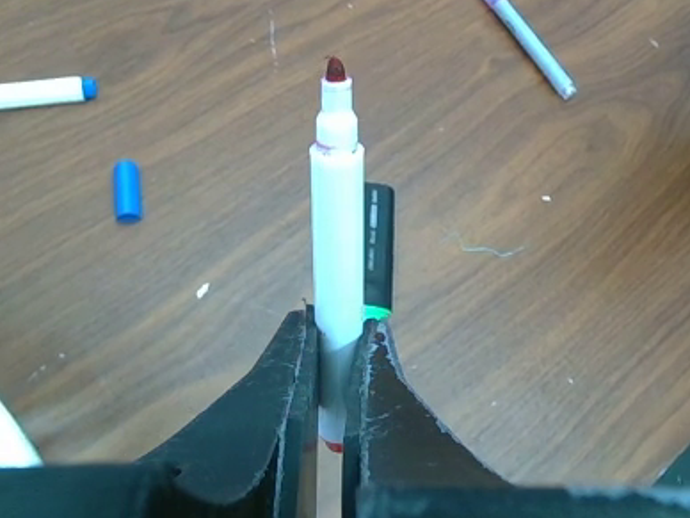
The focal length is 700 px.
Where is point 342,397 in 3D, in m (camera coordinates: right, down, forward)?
(0.000, 0.027, 0.138)

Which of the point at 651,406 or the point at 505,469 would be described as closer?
the point at 505,469

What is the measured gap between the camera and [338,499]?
1.141 ft

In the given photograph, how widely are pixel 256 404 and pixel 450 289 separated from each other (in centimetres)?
30.4

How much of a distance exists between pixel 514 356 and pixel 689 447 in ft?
0.380

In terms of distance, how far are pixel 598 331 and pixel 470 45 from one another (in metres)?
0.200

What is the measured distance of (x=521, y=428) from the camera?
37.6 centimetres

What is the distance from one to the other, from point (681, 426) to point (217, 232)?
0.286 m

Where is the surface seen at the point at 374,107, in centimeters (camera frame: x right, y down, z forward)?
(1.8, -9.2, 41.9)

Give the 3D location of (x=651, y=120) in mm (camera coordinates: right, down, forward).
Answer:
(210, -95, 458)

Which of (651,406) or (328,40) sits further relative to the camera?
(328,40)

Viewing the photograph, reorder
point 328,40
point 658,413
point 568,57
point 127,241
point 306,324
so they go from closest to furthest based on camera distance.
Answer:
1. point 306,324
2. point 127,241
3. point 658,413
4. point 328,40
5. point 568,57

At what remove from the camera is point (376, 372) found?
110 millimetres

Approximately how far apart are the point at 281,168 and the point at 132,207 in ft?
0.277

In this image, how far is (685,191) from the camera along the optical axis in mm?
446

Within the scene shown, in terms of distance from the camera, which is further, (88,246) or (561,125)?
(561,125)

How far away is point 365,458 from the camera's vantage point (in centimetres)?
7.9

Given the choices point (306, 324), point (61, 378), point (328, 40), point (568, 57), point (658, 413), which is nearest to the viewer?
point (306, 324)

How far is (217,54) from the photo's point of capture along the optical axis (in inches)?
16.08

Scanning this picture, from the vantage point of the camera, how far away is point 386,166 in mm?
408

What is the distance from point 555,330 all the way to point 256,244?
0.580 ft

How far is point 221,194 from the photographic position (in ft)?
1.256

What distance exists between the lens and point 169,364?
1.154ft
